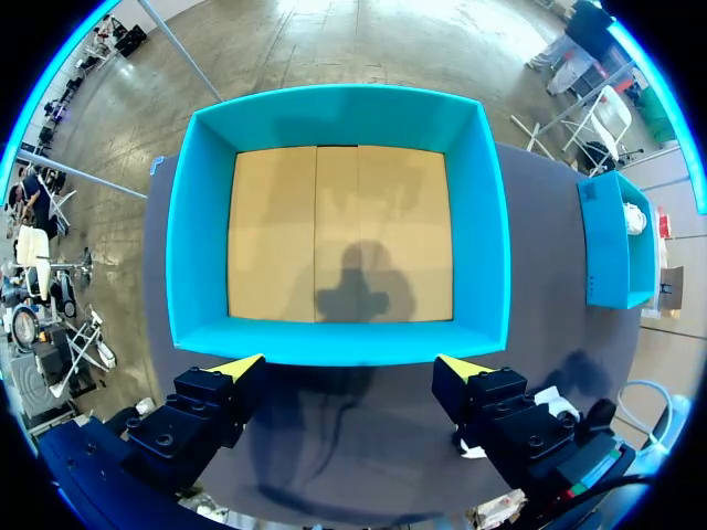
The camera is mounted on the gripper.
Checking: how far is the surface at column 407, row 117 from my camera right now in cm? Roughly 25.7 centimeters.
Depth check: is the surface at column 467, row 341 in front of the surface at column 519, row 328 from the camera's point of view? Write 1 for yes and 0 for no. 1
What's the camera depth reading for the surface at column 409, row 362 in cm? Roughly 20.5 centimeters.
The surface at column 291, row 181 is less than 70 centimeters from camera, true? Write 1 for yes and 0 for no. 1
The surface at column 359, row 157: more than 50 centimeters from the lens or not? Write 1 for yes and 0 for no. 0
